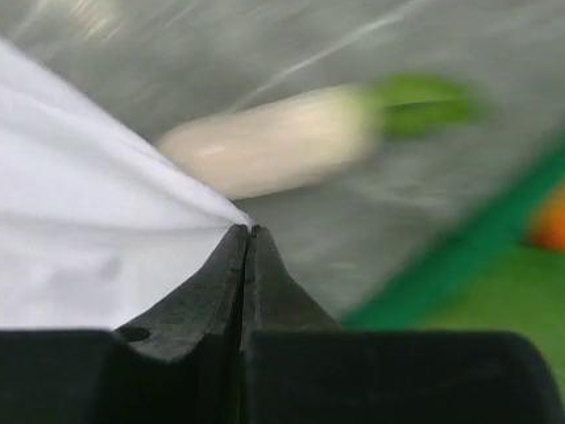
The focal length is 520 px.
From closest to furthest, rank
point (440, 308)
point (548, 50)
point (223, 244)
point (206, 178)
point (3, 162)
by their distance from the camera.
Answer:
point (223, 244), point (3, 162), point (206, 178), point (440, 308), point (548, 50)

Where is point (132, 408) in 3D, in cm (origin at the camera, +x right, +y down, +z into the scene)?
(-1.2, 1.5, 4.0)

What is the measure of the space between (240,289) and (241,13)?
260mm

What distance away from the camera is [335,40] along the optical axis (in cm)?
33.5

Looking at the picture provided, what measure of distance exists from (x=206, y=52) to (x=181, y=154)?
0.254 ft

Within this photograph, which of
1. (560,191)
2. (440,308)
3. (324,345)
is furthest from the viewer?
(560,191)

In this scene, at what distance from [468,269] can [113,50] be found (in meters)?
0.250

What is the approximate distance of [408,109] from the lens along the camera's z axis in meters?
0.304

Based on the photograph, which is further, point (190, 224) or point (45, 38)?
point (45, 38)

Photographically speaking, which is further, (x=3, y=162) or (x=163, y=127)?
(x=163, y=127)

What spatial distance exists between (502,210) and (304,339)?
34.1cm

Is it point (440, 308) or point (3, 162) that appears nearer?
point (3, 162)

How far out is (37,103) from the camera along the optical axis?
21.7 cm

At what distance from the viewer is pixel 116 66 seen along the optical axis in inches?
12.08

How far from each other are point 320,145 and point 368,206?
0.085m

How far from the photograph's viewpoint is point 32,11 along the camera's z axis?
0.291 metres

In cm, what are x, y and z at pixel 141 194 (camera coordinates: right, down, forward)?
(-6.3, -0.8, 22.9)

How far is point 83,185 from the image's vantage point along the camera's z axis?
8.91 inches

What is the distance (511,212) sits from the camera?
336mm

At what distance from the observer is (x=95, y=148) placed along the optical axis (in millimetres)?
223

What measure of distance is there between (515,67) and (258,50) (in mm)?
187

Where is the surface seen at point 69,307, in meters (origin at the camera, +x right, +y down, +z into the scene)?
(-0.102, 0.045, 0.248)

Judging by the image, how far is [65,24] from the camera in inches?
11.65
